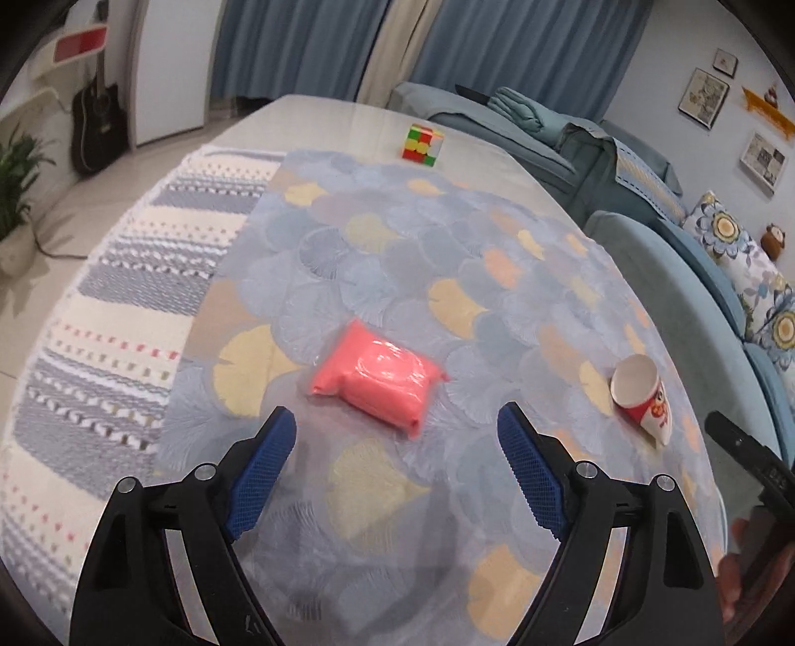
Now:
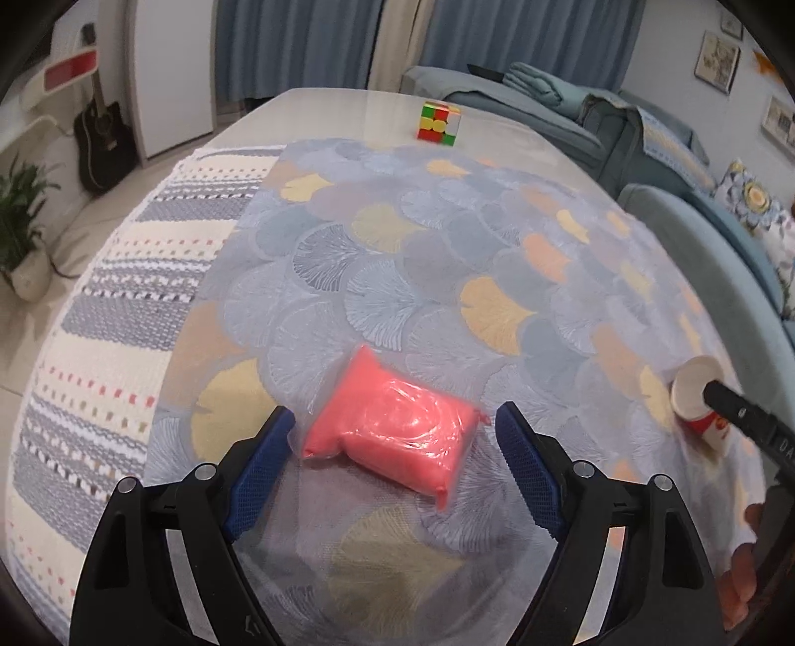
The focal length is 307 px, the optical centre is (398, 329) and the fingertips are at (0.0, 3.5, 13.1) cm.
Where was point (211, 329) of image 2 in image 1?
[229, 300]
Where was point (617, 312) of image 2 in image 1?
[561, 316]
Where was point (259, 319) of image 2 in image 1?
[271, 295]
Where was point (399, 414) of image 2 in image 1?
[384, 365]
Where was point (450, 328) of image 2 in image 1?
[420, 315]
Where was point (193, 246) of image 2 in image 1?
[208, 232]
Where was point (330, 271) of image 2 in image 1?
[328, 263]
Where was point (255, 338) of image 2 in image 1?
[268, 309]
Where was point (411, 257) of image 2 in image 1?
[392, 259]
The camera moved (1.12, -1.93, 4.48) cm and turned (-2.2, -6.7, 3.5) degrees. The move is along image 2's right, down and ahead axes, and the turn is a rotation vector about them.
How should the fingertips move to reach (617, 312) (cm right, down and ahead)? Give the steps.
Same point in image 1: (561, 316)
Lens distortion: large, but it mostly cancels out here
Corrected for the turn = (561, 316) rotated by (2.2, 6.7, -3.5) degrees = (609, 291)
Parallax in y = 291 − 312 = -21 px
Pixels from centre = 291 − 329 = -38 px
Depth = (focal length × move down − pixels from centre × move ahead) / parallax = (307 × (-1.93) − (-38) × 4.48) / (-21) = (-592.51 − (-170.24)) / (-21) = -422.27 / (-21) = 20.1 cm
Right of the camera ≈ 17.7 cm
Down from the camera ≈ -1.4 cm
From the fingertips = (right, down, depth) − fingertips = (17.7, -1.4, 20.1) − (0.0, 3.5, 13.1) = (17.7, -4.9, 7.0) cm
Would the fingertips close on that exact spot? no
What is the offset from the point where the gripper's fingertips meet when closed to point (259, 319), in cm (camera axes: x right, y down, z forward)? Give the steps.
Same point in image 1: (271, 295)
Lens distortion: small
Corrected for the turn = (271, 295) rotated by (2.2, 6.7, -3.5) degrees = (309, 291)
Parallax in x = 309 − 259 = 50 px
Pixels from centre = 309 − 398 = -89 px
Depth = (focal length × move right − pixels from centre × move ahead) / parallax = (307 × 1.12 − (-89) × 4.48) / 50 = (343.84 − (-398.72)) / 50 = 742.56 / 50 = 14.9 cm
Right of the camera ≈ -7.3 cm
Down from the camera ≈ -0.6 cm
From the fingertips = (right, down, depth) − fingertips = (-7.3, -0.6, 14.9) − (0.0, 3.5, 13.1) = (-7.3, -4.1, 1.8) cm
Would the fingertips close on that exact spot? no
